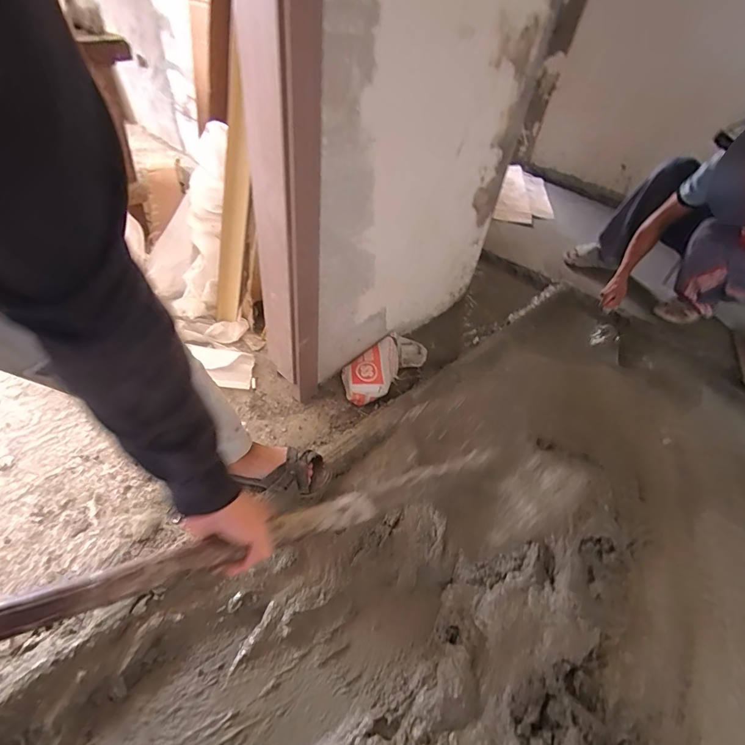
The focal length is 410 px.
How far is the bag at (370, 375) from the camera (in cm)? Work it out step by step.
Endpoints: (345, 393), (398, 354)
Actual span ≈ 19.4 cm
Apparent span = sqrt((398 - 345)^2 + (393 - 354)^2) = 66 px
Depth = focal length * actual span / apparent span = 410 * 19.4 / 66 = 120.5 cm
